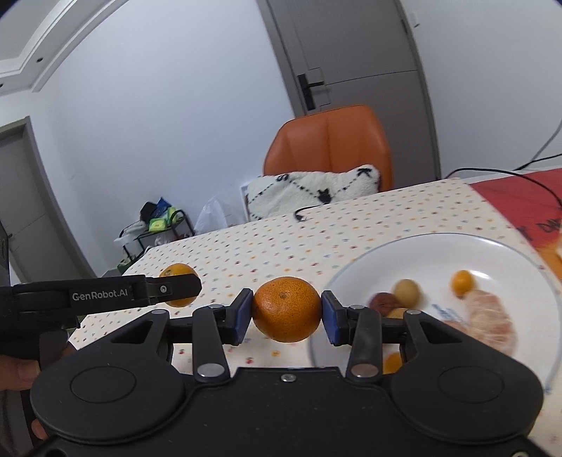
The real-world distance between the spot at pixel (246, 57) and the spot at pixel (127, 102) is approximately 3.3 ft.
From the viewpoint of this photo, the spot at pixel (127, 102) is 5.2 ft away.
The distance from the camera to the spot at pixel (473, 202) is 1.1 ft.
